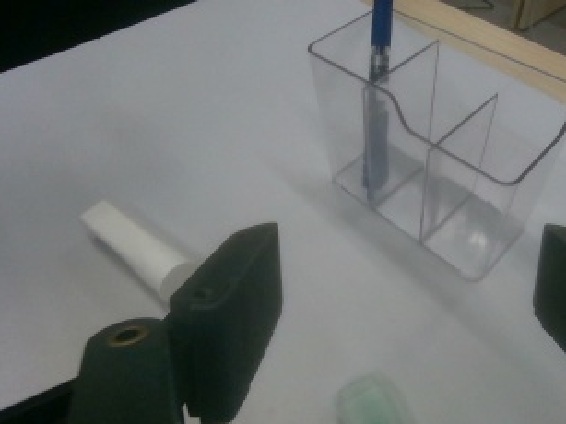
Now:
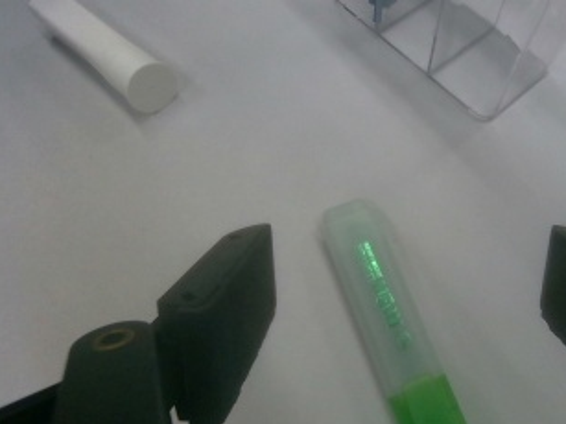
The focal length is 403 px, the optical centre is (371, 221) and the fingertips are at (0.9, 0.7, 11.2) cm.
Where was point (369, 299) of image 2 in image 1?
out of view
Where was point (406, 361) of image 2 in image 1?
out of view
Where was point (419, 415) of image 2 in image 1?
out of view
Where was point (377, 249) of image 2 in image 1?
out of view
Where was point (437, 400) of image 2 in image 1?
out of view
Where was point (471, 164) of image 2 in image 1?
[468, 325]
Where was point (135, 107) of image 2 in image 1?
[165, 300]
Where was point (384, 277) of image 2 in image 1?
out of view
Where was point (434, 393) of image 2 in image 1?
out of view
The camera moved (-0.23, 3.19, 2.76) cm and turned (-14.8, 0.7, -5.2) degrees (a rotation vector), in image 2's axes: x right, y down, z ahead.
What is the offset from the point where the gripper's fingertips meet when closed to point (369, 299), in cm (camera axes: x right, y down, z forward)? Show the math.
In image 1: out of view, so can't triangulate
Depth: about 16.0 cm
Right of the camera = (x - centre x) * depth / focal length = (369 - 371) * 16.0 / 403 = -0.1 cm
Down from the camera = (y - centre y) * depth / focal length = (299 - 221) * 16.0 / 403 = 3.1 cm
Offset = (right, down, depth) - fingertips = (-0.1, 3.1, 16.0) - (0.9, 0.7, 11.2) = (-1.0, 2.4, 4.8) cm
Between the fingers? no
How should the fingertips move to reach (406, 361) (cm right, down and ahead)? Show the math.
In image 1: out of view, so can't triangulate
Depth: about 15.1 cm
Right of the camera = (x - centre x) * depth / focal length = (406 - 371) * 15.1 / 403 = 1.3 cm
Down from the camera = (y - centre y) * depth / focal length = (361 - 221) * 15.1 / 403 = 5.2 cm
Offset = (right, down, depth) - fingertips = (1.3, 5.2, 15.1) - (0.9, 0.7, 11.2) = (0.4, 4.5, 3.9) cm
Between the fingers? no
